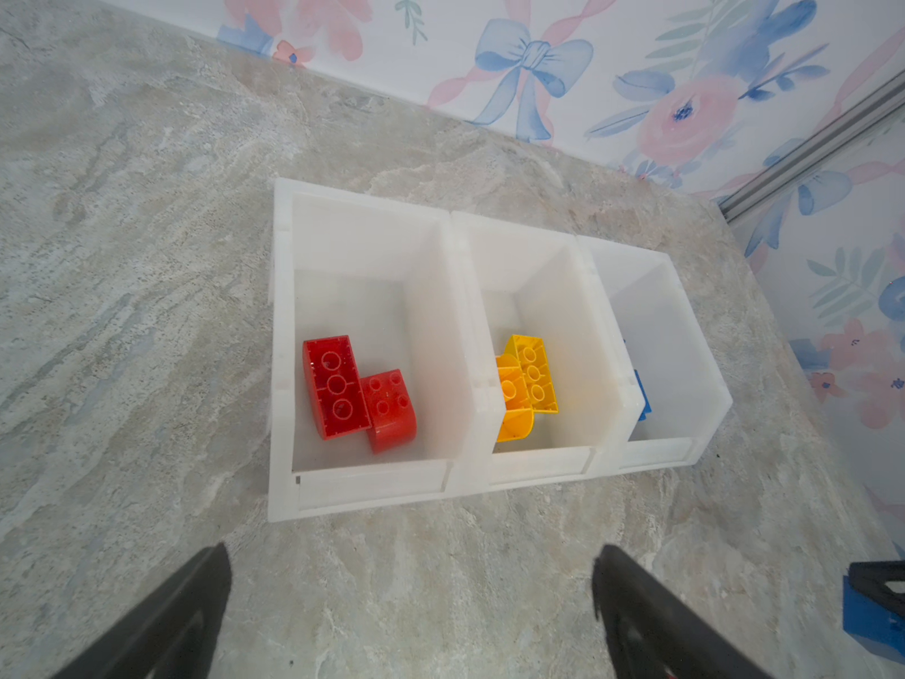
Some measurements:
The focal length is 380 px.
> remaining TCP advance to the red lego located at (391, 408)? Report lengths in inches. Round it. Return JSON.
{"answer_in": 6}
